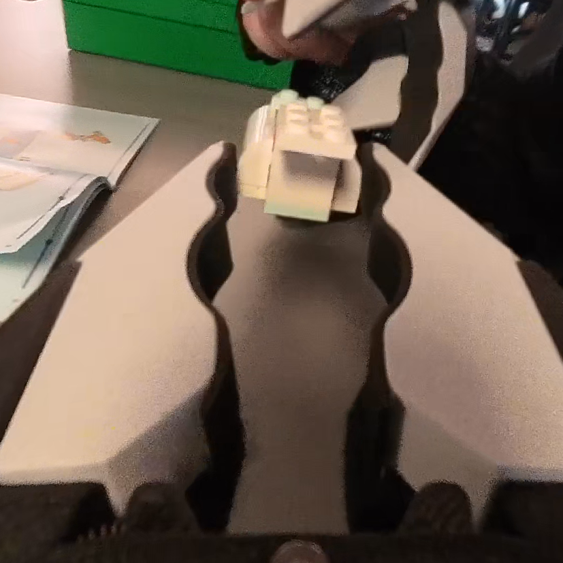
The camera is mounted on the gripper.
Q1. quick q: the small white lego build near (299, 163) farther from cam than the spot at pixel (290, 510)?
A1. No.

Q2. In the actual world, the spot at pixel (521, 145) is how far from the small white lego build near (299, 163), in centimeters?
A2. Estimated: 29.0 centimeters.

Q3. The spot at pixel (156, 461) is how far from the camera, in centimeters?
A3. The camera is 6.9 centimeters from the spot at pixel (156, 461).

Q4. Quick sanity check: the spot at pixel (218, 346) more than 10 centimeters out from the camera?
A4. No.

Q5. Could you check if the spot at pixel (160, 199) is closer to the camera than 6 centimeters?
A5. No.

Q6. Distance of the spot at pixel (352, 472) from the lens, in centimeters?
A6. 21.2 centimeters from the camera.

